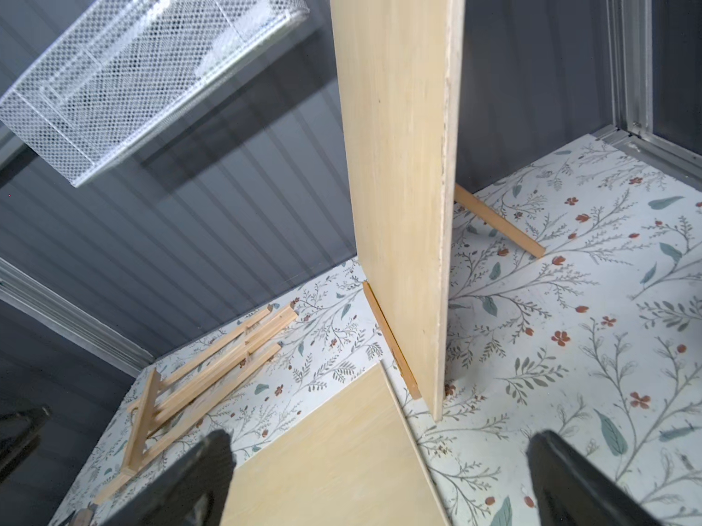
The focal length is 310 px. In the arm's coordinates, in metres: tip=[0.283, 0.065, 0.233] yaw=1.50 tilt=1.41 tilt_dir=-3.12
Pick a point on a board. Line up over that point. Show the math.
Board: pixel (397, 39)
Spot straight below the gripper: below the picture
Offset right in the picture ≈ 0.048 m
Offset up in the picture ≈ 0.192 m
Picture right, in the arm's axes = (cos(yaw), sin(yaw)) = (cos(1.50), sin(1.50)) = (0.071, 0.997)
Picture up, in the arm's axes = (-sin(yaw), cos(yaw)) = (-0.997, 0.071)
Move = offset right × picture right + offset up × picture up = 0.048 × (0.071, 0.997) + 0.192 × (-0.997, 0.071) = (-0.188, 0.061) m
New position = tip + move = (0.283, 0.065) + (-0.188, 0.061) = (0.095, 0.126) m
Distance to move = √((-0.188)² + 0.061²) = 0.198 m
Lined up before moving (within 0.02 m)? 0.198 ≥ 0.02, so no
